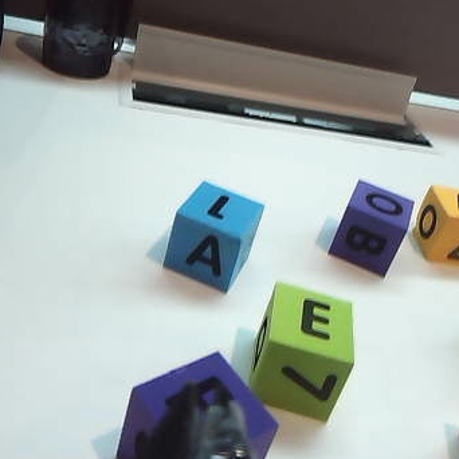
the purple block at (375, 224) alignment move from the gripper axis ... Right by 3.7 inches, down by 7.6 inches.
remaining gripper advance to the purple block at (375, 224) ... 13.1 inches.
